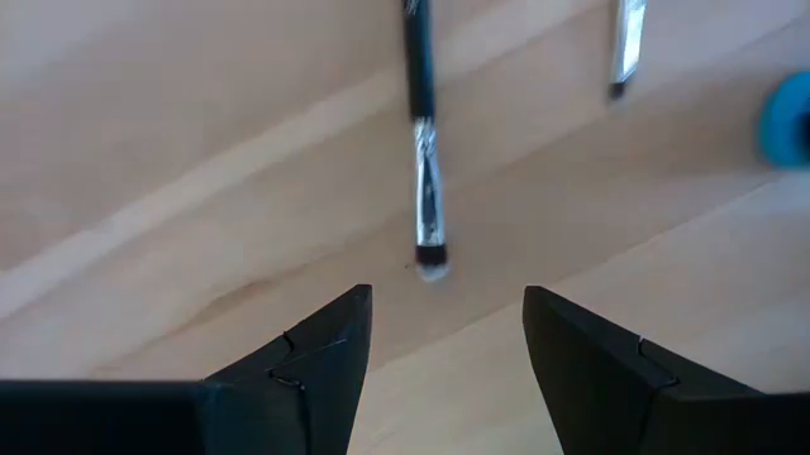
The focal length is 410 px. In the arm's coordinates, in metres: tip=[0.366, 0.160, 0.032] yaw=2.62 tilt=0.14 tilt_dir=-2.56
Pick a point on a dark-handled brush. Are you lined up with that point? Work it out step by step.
Dark-handled brush: at (432, 247)
Where the gripper would land: (431, 262)
Gap right in the image ≈ 0.000 m
Gap up in the image ≈ 0.006 m
Image right, in the arm's axes = (cos(yaw), sin(yaw)) = (cos(2.62), sin(2.62)) = (-0.867, 0.498)
Image up, in the arm's axes = (-sin(yaw), cos(yaw)) = (-0.498, -0.867)
Move = gap right × image right + gap up × image up = 0.000 × (-0.867, 0.498) + 0.006 × (-0.498, -0.867) = (-0.003, -0.005) m
Goal = tip + move = (0.366, 0.160) + (-0.003, -0.005) = (0.363, 0.155) m
Distance to move = √((-0.003)² + (-0.005)²) = 0.006 m
Lined up (within 0.02 m)? 0.006 < 0.02, so yes
